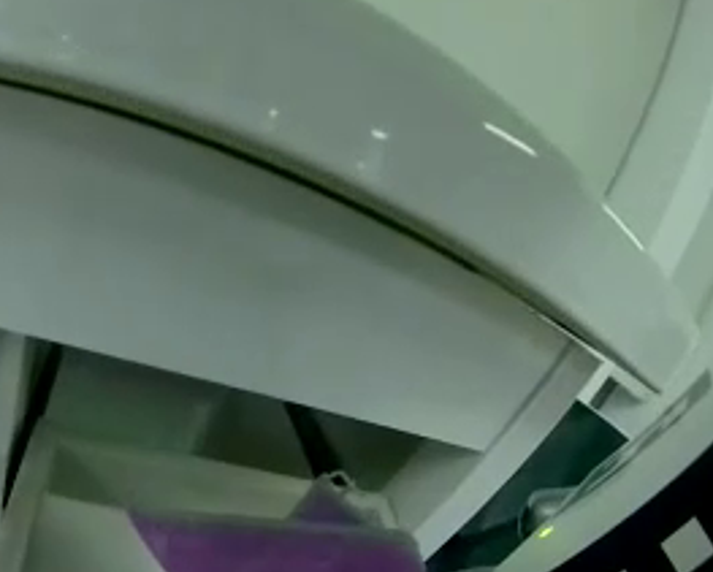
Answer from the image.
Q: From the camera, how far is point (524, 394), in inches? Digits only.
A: 10.2
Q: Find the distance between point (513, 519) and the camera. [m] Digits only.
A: 0.718
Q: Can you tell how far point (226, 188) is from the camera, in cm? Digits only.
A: 13.7
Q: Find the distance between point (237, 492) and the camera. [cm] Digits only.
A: 22.7
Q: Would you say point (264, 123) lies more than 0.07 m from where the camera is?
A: Yes
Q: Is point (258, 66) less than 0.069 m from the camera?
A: No
